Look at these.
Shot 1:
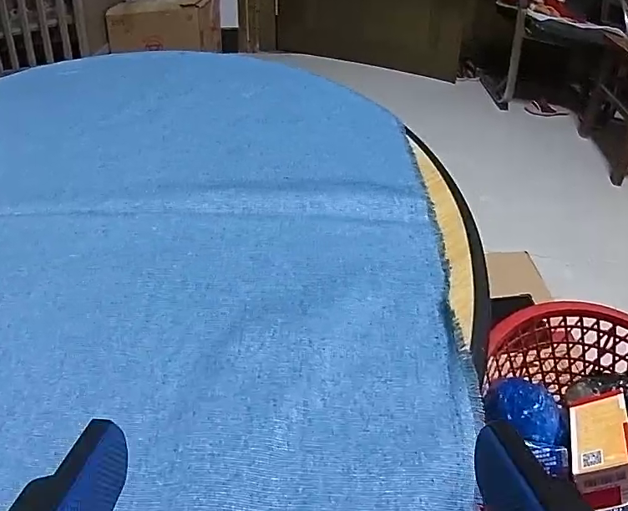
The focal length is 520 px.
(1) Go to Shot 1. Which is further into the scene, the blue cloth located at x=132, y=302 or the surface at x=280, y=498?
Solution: the blue cloth located at x=132, y=302
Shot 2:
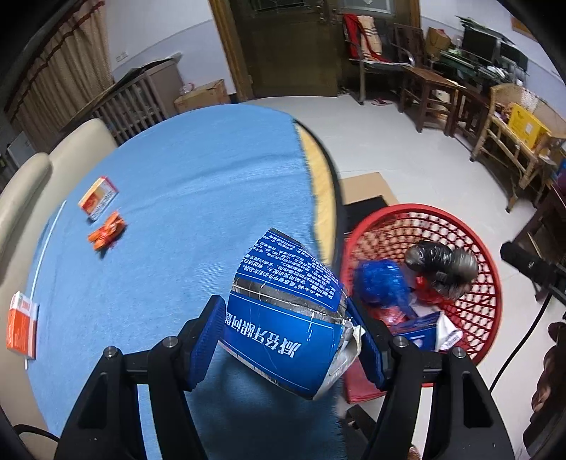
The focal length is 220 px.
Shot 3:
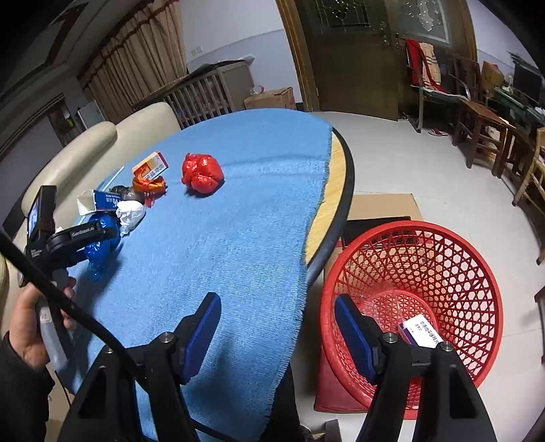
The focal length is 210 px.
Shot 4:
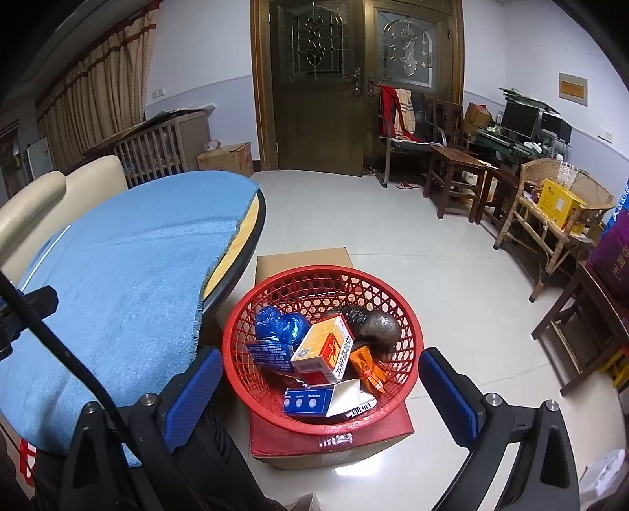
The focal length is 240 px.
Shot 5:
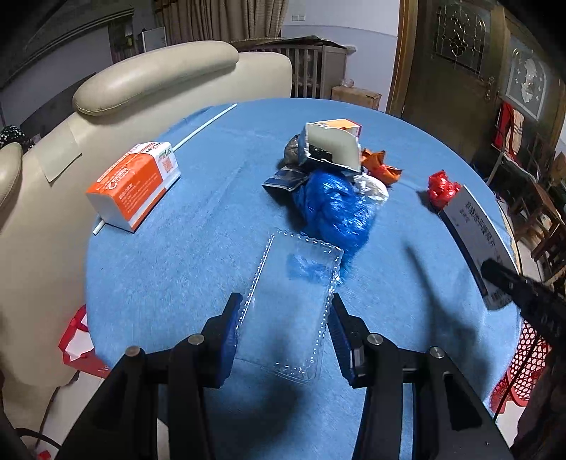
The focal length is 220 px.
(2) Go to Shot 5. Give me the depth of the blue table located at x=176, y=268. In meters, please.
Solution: 0.218 m
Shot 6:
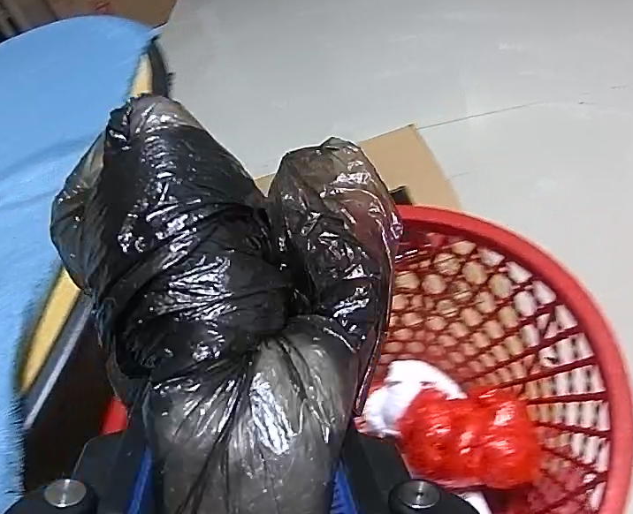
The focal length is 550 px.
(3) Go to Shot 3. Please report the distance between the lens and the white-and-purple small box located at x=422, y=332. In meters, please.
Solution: 0.229 m
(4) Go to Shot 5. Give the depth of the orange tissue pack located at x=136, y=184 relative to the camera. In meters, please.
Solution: 0.234 m
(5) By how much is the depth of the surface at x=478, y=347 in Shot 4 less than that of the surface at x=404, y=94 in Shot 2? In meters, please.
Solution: 0.515 m
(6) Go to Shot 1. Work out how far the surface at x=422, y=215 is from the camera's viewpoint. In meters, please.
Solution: 0.394 m
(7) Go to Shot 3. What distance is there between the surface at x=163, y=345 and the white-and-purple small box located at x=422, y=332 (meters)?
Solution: 0.320 m
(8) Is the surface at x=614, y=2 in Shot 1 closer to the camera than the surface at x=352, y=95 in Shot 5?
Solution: nope
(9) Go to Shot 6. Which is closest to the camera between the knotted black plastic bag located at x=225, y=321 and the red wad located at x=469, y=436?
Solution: the knotted black plastic bag
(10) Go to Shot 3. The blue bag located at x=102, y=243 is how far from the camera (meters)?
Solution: 0.238 m
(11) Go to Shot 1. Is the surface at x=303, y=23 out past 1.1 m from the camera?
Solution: yep
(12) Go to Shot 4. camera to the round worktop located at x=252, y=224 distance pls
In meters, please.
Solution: 0.375 m
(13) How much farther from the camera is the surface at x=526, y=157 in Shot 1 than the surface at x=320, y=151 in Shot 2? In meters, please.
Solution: 1.512 m
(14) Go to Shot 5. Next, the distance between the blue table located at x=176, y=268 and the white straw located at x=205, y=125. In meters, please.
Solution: 0.424 m
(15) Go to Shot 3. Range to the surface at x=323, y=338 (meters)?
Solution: 0.181 m
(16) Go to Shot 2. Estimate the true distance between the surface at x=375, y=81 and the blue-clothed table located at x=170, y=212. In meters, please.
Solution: 2.646 m
